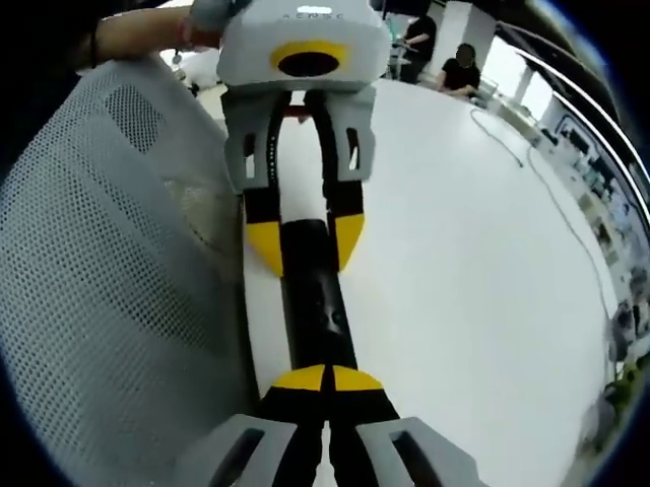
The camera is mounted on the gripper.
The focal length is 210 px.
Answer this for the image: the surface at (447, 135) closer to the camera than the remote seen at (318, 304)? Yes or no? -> No.
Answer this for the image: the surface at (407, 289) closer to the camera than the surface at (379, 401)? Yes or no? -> No.
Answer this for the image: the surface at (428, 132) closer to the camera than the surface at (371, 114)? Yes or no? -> No.
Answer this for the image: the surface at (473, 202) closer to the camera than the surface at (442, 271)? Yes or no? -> No.
